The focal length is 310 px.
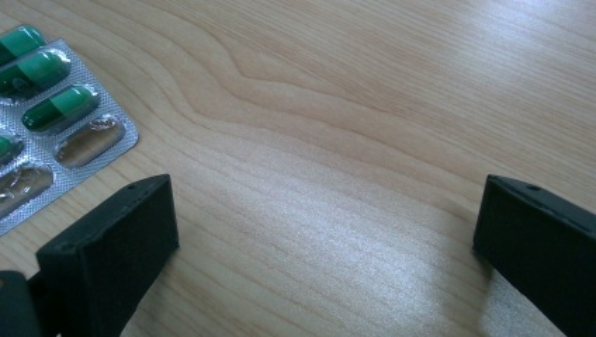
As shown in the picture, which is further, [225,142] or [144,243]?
[225,142]

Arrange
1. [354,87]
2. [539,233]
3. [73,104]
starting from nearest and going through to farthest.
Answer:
[539,233] < [73,104] < [354,87]

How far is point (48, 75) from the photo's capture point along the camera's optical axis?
0.323ft

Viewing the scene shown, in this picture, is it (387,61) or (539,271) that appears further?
(387,61)

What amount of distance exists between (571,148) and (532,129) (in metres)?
0.014

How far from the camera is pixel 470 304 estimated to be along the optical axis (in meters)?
0.090

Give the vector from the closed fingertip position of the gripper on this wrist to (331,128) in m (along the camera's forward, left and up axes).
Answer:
(0.002, -0.004, 0.021)

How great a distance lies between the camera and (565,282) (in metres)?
0.060

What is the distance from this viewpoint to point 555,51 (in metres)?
0.131

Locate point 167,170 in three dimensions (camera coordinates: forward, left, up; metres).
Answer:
(0.108, 0.046, -0.001)

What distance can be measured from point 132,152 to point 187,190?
1.06 inches

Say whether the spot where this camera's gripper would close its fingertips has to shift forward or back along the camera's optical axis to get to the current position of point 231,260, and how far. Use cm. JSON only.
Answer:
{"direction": "back", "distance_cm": 1.8}

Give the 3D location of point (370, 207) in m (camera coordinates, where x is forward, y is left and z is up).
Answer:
(0.102, -0.024, -0.013)

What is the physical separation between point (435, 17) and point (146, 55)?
13.1cm

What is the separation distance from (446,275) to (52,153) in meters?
0.133

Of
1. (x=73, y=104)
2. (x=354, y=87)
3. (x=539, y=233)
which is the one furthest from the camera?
(x=354, y=87)

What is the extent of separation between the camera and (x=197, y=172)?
10.7 centimetres

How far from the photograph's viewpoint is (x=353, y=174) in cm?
10.7

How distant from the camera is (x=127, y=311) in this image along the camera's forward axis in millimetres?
65

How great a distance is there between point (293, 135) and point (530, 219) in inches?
2.93

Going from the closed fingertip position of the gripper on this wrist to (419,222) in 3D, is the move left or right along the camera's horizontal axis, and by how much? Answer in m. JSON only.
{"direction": "right", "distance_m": 0.031}

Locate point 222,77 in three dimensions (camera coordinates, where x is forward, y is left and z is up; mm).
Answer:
(126, 31, 37)

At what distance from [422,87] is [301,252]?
81mm

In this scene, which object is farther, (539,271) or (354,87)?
(354,87)

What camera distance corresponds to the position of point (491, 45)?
0.133m

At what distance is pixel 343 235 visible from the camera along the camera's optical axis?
9.8 centimetres

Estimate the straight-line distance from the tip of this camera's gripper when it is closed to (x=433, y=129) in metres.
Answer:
0.047
